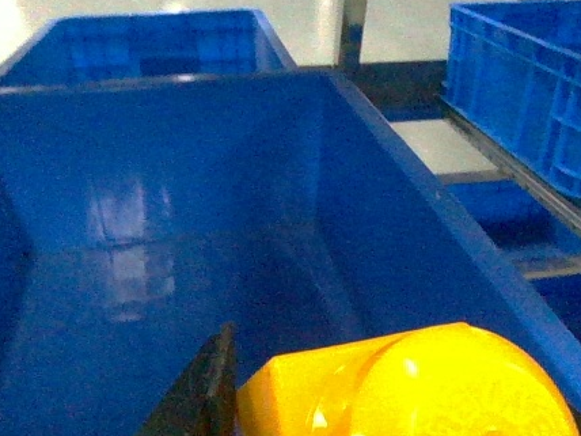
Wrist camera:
Going by depth from the camera, is the surface at (x=330, y=332) the nearer one relative to the surface at (x=466, y=103)?
(A) No
(B) Yes
-> B
Of the two, the surface at (x=406, y=340) and the surface at (x=443, y=222), which is closest to the camera?
(A) the surface at (x=443, y=222)
(B) the surface at (x=406, y=340)
-> B
Farther one, the surface at (x=29, y=366) or the surface at (x=382, y=371)?
(A) the surface at (x=29, y=366)
(B) the surface at (x=382, y=371)
-> A
Please tell me the depth of the surface at (x=83, y=194) as seen from the camera.
(A) 129 mm
(B) 266 mm
(C) 63 mm
(D) 548 mm
-> D
